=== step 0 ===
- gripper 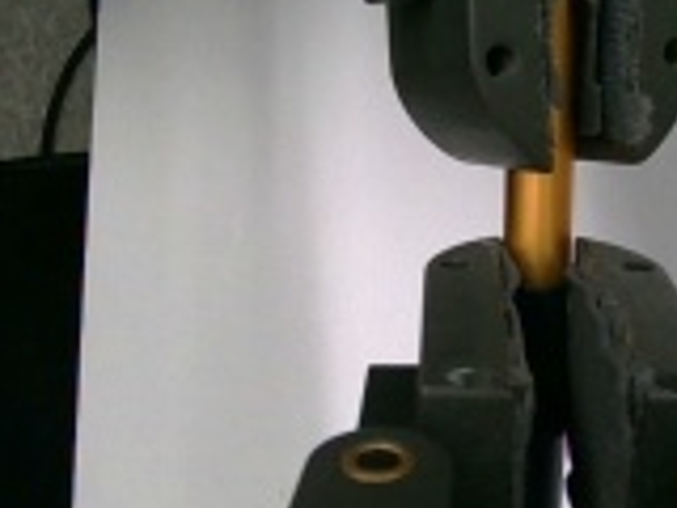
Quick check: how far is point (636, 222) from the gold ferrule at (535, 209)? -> About 143 millimetres.
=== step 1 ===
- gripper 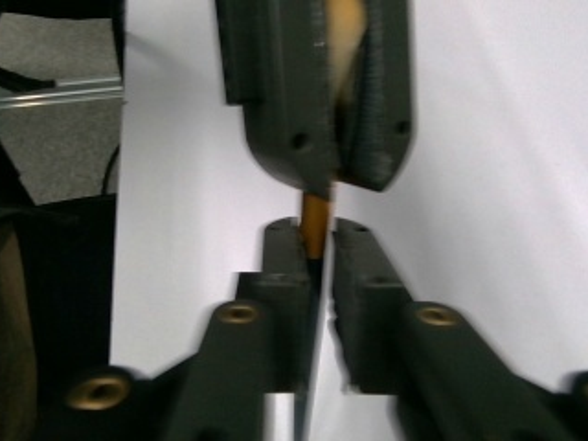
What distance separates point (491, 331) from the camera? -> About 201 millimetres.
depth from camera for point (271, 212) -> About 229 millimetres.
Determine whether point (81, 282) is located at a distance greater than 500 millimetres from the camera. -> No.
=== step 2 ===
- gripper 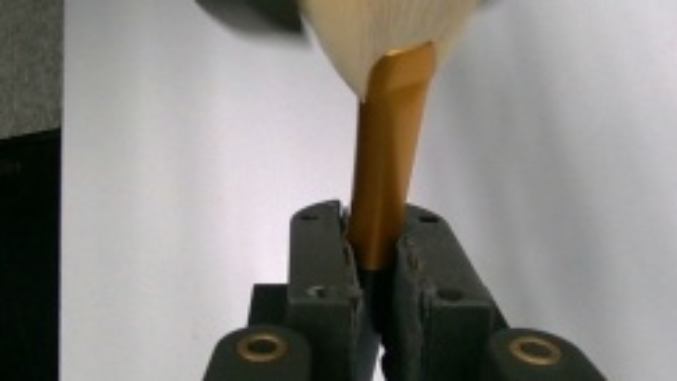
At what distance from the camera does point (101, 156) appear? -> About 222 millimetres.
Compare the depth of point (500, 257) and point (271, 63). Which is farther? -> Point (271, 63).
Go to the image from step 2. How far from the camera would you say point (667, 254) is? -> About 201 millimetres.
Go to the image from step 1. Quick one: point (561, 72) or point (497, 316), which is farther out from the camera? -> Point (561, 72).
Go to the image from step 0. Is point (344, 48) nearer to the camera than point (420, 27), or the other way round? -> Point (420, 27).
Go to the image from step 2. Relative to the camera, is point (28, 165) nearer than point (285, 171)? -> No.
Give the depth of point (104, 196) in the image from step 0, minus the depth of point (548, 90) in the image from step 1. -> -41 millimetres.
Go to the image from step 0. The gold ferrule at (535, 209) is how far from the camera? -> About 89 millimetres.
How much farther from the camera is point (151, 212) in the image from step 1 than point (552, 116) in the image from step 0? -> 144 millimetres.
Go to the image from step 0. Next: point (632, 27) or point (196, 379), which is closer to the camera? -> Point (632, 27).
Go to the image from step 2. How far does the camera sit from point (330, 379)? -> About 78 millimetres.
